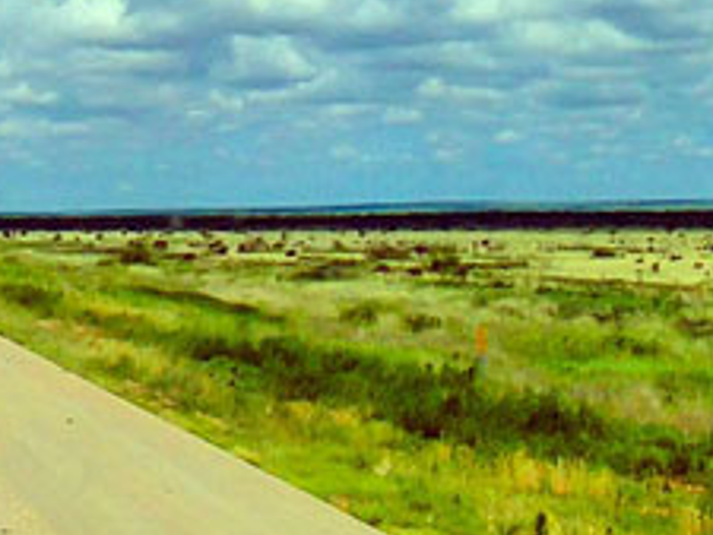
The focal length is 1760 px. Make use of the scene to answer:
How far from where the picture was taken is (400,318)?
46793 millimetres

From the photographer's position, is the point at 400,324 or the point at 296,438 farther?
the point at 400,324

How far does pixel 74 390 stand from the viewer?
23107 millimetres

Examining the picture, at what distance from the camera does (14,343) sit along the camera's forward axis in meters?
33.1

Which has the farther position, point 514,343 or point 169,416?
point 514,343

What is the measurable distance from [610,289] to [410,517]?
48.9 meters

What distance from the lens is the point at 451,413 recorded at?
23848 mm

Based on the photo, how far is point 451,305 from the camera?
5193 centimetres

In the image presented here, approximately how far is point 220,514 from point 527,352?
24.6 metres

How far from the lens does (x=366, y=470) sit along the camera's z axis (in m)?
16.3

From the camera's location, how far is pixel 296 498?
546 inches

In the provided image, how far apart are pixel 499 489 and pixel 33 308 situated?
1345 inches

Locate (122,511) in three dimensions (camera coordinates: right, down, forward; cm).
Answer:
(-167, 176, 1259)

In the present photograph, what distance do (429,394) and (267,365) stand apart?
478 centimetres

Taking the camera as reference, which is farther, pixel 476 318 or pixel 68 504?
pixel 476 318

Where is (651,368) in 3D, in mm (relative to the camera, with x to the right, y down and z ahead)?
(5094, 1797, 32963)

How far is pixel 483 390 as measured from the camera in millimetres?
26989

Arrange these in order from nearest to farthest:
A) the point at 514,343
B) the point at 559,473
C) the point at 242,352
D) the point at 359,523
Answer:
the point at 359,523 → the point at 559,473 → the point at 242,352 → the point at 514,343

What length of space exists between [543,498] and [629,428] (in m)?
8.95

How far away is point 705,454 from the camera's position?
22.2m

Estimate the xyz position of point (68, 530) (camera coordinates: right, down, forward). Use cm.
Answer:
(-190, 176, 1162)

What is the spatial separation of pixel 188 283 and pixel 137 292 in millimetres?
10962

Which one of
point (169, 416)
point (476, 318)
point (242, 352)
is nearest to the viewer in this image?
point (169, 416)
